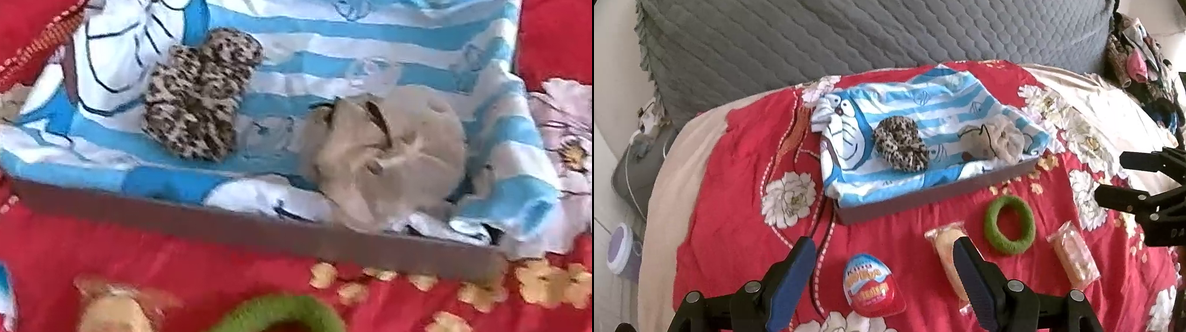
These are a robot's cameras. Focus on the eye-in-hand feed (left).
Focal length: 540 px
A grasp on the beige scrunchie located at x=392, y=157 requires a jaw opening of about 7.6 centimeters.
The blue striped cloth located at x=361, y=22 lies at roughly 39.7 centimeters from the camera.
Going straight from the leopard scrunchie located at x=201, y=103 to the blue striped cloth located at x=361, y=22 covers 14.8 centimeters.
